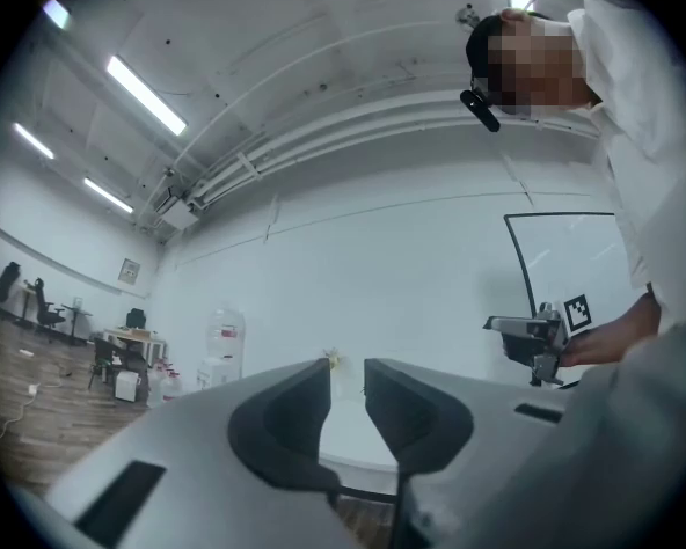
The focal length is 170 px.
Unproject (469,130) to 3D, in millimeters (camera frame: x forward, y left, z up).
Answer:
(1418, -1506, 1719)

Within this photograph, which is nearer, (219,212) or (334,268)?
(334,268)

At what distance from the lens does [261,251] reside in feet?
5.83

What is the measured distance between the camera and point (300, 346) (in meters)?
1.22

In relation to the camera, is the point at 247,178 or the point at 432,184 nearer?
the point at 432,184

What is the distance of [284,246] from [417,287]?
50.19 inches

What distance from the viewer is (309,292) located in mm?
1361

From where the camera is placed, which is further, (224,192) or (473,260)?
(224,192)

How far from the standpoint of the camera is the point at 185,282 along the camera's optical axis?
7.706 feet

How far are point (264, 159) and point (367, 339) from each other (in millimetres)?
2062

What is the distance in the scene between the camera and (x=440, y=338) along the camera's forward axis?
920 millimetres

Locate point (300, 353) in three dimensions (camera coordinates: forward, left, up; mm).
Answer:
(1205, 313, -588)

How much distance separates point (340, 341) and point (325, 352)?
0.14m

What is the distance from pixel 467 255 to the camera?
1.02 meters

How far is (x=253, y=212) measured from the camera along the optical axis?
2.19m

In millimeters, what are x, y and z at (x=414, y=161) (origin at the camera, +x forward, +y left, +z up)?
(1507, -722, 1149)

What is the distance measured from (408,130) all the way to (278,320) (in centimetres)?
198.7

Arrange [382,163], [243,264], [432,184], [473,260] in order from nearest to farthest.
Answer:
[473,260] < [432,184] < [382,163] < [243,264]

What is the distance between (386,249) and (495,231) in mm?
826

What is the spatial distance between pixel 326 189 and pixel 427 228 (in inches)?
46.14

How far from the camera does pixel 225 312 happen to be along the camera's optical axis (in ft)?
4.56

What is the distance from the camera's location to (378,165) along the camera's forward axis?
1660 mm

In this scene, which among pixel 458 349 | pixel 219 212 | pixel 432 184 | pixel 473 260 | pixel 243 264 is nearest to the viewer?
pixel 458 349
